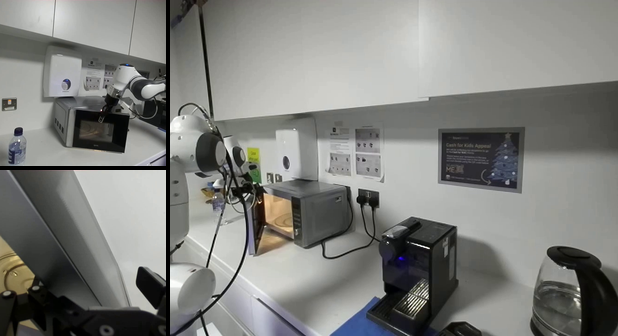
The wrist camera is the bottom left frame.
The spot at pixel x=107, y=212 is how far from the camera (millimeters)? That's 345 mm.
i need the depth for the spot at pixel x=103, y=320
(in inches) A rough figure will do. That's 3 in.
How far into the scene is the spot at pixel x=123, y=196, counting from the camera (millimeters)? Its depth is about 327 mm.
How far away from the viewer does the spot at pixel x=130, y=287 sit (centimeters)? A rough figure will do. It's about 49 cm away.
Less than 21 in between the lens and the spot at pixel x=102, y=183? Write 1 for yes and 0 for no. 1
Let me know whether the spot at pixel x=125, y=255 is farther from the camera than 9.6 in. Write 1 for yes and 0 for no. 1
